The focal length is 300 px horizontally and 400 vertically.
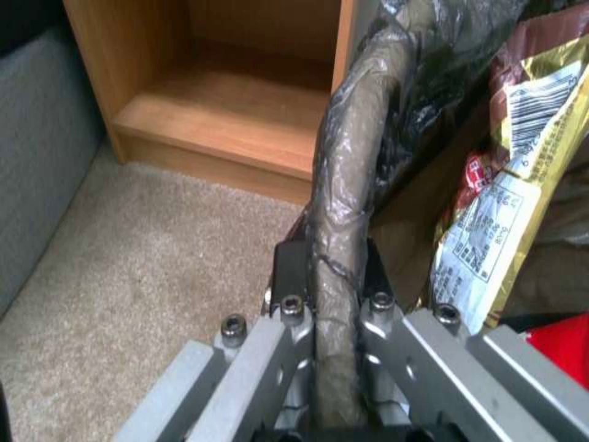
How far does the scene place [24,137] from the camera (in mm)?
398

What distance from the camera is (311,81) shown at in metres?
0.636

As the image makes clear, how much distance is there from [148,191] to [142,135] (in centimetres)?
7.4

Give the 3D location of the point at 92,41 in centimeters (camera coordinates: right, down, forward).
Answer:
(-31.3, -21.0, 45.8)

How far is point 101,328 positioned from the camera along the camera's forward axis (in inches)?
15.58

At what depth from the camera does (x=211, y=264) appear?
45.5 cm

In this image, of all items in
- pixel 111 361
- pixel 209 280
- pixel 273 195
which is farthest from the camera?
pixel 273 195

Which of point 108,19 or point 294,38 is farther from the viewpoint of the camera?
point 294,38

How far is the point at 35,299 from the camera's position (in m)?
0.411

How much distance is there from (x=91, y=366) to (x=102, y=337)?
0.094ft

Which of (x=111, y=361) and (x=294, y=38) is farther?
(x=294, y=38)

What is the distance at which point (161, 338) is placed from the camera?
39.1 cm

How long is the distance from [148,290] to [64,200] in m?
0.198

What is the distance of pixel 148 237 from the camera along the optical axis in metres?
0.476

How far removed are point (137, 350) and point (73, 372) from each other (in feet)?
0.242

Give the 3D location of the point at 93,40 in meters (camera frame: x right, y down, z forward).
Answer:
(-0.312, -0.211, 0.457)

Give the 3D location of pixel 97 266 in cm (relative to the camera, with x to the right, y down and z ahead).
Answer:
(-29.6, 4.9, 44.5)

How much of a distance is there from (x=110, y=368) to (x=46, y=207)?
0.223 metres

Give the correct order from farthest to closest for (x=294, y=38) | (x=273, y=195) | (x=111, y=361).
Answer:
(x=294, y=38) → (x=273, y=195) → (x=111, y=361)

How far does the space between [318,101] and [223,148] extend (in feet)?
0.694

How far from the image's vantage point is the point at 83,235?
47.2cm

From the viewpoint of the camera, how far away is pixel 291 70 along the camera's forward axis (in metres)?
0.655
